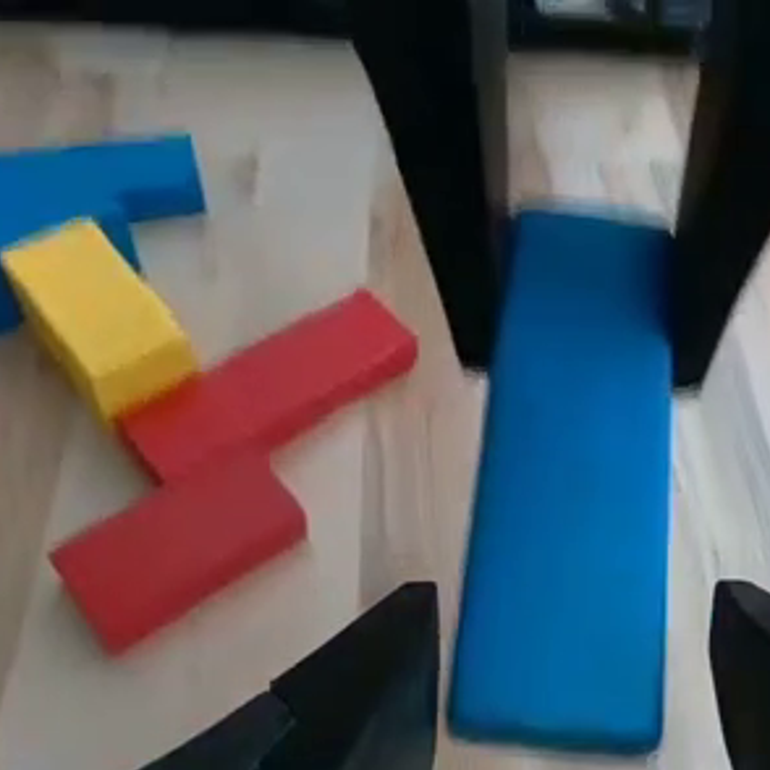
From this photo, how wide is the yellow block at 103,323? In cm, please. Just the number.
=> 3.2
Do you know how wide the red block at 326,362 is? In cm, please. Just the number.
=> 3.0
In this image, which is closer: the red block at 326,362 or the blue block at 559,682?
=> blue block
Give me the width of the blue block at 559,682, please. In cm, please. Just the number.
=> 2.3
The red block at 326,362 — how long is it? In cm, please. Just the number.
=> 8.8
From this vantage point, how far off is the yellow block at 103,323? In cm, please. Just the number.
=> 24.1
